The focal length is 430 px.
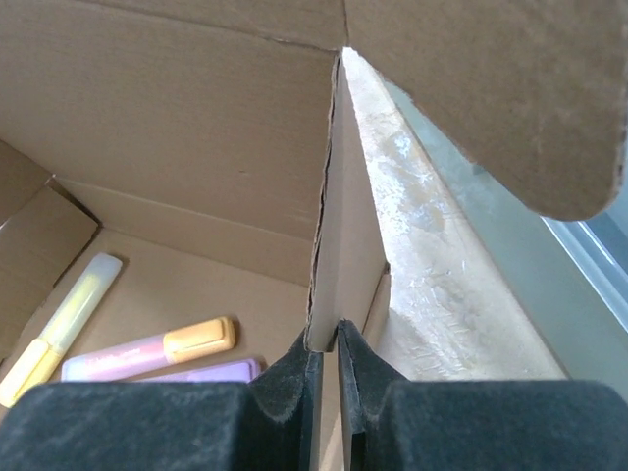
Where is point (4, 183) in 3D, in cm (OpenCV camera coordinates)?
(-19.3, -3.2, 27.4)

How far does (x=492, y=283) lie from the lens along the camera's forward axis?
0.296 meters

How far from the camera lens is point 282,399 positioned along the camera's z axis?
0.076 meters

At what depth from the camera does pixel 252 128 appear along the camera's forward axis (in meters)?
0.151

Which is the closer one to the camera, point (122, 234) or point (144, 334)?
point (144, 334)

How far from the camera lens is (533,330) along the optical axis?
0.277 meters

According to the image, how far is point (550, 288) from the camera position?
22.6 centimetres

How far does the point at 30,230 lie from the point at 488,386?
0.342m

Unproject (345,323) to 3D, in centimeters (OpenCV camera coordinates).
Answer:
(1.0, 2.8, 13.3)

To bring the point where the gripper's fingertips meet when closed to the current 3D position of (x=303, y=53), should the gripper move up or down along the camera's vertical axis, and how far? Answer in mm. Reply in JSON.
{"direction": "up", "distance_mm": 74}

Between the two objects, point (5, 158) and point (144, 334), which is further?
point (144, 334)

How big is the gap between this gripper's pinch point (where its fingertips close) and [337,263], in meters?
0.023

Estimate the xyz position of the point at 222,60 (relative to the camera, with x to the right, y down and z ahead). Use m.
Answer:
(-0.026, -0.050, 0.125)

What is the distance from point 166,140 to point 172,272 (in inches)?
6.60

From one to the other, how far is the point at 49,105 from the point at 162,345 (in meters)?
0.162

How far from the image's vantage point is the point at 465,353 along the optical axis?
276 millimetres

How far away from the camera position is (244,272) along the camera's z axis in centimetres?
32.2

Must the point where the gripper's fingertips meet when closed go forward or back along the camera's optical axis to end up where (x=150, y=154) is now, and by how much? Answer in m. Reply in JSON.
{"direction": "forward", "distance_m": 0.058}

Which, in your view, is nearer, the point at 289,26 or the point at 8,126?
the point at 289,26

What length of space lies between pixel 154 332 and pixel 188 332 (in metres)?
0.038

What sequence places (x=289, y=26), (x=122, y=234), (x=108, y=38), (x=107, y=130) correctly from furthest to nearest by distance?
(x=122, y=234), (x=107, y=130), (x=108, y=38), (x=289, y=26)

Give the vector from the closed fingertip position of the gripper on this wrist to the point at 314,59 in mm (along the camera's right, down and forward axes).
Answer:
(-6, -73, -39)

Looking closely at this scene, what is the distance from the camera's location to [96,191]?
295mm

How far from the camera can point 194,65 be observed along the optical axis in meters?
0.132

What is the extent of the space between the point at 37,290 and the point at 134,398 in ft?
1.141

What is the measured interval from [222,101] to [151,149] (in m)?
0.072

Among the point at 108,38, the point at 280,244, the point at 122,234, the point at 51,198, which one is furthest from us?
the point at 122,234
